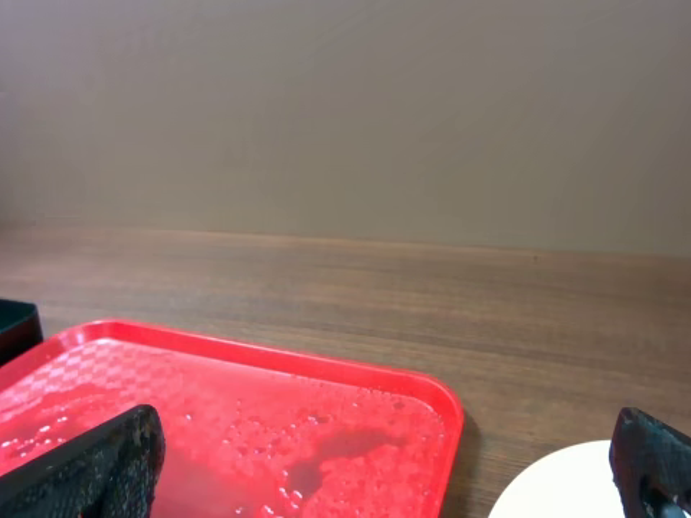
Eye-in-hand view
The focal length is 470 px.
> Looking at this photo, what's the depth of the red tray located at 310,436, in centimeters? Reply in plain English.
From the viewpoint of this photo, the red tray located at 310,436 is 33.6 cm away.
> To get the tool pointing straight at the red tray located at 310,436, which way do I go and by how much, in centimeters? Reply in plain English.
Pointing the fingers straight at the red tray located at 310,436 calls for a shift of 5.7 cm to the left and 18.6 cm down.
